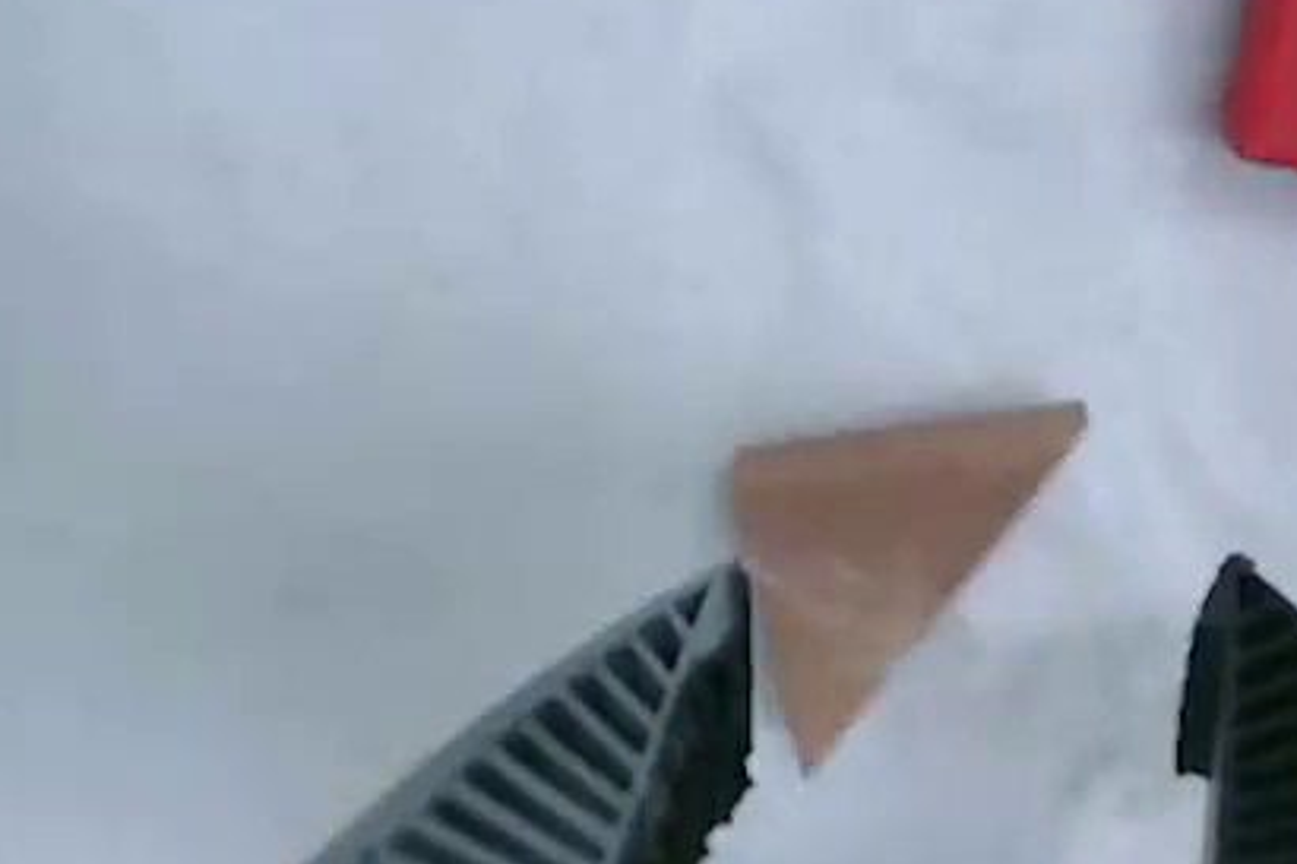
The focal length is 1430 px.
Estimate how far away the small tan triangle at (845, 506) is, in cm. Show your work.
Actual span: about 2.5 cm
Edge pixels: (764, 443), (951, 590)
Span in pixels = sqrt((951 - 764)^2 + (590 - 443)^2) = 238 px
Distance from the camera = focal length * actual span / span in pixels = 1430 * 2.5 / 238 = 15.0 cm
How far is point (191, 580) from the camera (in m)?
0.15
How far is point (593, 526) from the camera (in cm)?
14.7
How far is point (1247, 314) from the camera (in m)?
0.14
